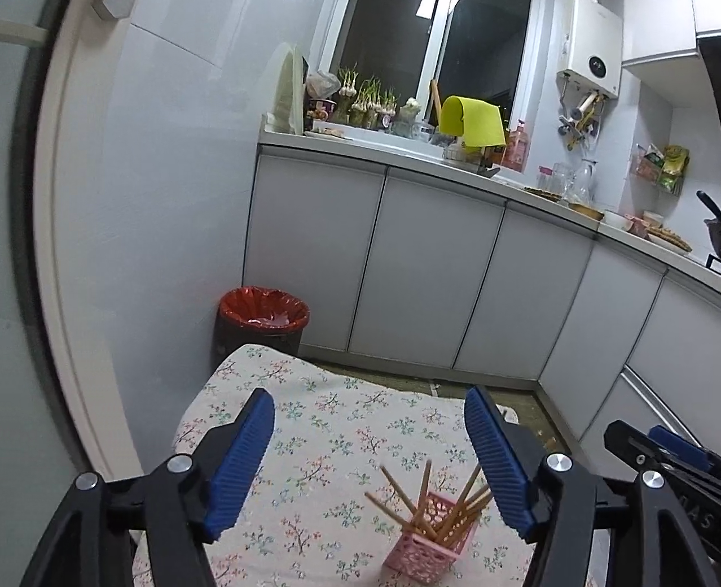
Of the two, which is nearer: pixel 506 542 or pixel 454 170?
pixel 506 542

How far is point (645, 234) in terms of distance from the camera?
1.095 m

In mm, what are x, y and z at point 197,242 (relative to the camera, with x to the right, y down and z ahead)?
(-367, -118, 719)

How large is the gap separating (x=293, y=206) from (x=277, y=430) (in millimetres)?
731

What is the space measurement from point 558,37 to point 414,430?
6.417ft

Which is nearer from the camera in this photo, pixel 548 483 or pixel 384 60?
pixel 548 483

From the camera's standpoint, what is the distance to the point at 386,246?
3.619ft

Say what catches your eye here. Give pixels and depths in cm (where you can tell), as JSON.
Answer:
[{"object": "red liner", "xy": [264, 317]}, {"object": "floral tablecloth", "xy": [319, 582], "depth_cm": 30.4}, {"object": "small pink lattice basket", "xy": [429, 545], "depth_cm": 29.0}]

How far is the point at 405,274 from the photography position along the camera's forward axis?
44.84 inches

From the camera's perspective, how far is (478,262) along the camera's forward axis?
1119 millimetres

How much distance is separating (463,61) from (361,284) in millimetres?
1334

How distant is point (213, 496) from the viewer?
0.069 metres

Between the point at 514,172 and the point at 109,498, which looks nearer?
the point at 109,498

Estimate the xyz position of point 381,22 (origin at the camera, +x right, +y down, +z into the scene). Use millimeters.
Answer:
(93, -1399, 1393)

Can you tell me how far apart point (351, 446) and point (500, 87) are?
71.87 inches

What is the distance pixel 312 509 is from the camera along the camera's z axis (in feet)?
1.328

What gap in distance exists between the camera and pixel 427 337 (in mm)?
1227

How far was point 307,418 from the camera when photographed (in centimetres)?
56.7
